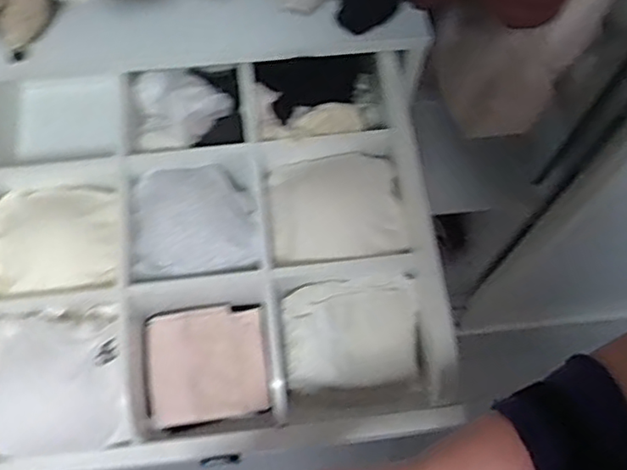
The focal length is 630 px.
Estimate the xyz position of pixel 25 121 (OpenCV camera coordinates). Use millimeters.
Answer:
(-338, -133, 734)

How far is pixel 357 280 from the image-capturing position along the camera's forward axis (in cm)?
62.2

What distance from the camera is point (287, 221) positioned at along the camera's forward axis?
630 mm

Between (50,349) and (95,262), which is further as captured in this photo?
(95,262)

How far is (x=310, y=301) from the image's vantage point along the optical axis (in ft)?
2.004

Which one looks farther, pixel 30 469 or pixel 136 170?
pixel 136 170

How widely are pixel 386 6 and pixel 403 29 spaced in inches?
1.18

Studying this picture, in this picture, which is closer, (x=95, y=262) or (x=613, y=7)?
(x=95, y=262)

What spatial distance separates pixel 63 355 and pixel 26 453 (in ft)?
0.339

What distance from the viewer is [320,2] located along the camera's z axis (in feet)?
1.990

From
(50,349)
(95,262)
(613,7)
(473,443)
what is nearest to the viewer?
(473,443)

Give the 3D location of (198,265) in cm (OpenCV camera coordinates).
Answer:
(-11.3, 3.0, 61.4)

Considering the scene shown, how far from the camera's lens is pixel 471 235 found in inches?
56.70

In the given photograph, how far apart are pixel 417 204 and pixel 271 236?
0.149 meters

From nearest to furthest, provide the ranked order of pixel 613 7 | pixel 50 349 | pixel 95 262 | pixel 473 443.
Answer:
pixel 473 443
pixel 50 349
pixel 95 262
pixel 613 7

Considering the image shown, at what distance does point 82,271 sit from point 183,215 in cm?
11.0

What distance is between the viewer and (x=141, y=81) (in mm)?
710

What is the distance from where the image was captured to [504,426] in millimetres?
400

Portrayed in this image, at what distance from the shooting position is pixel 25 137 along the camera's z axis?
0.733 meters

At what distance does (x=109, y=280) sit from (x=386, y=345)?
0.273 metres

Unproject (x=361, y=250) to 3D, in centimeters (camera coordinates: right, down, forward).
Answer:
(4.7, 1.5, 61.8)

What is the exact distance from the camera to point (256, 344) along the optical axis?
61.7cm

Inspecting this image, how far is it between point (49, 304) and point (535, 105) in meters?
0.618
